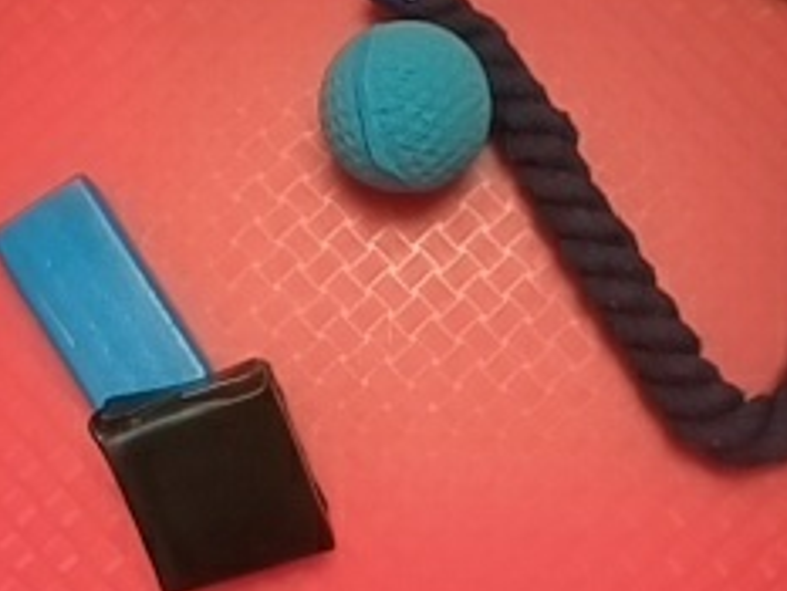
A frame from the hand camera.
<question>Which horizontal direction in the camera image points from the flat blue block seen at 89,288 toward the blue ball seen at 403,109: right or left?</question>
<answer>Right</answer>
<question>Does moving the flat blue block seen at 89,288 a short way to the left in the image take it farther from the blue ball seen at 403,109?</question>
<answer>Yes</answer>
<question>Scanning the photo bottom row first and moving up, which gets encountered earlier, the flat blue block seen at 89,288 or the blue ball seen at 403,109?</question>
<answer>The flat blue block</answer>
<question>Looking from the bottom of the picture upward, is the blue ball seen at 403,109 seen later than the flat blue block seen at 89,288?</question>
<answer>Yes</answer>
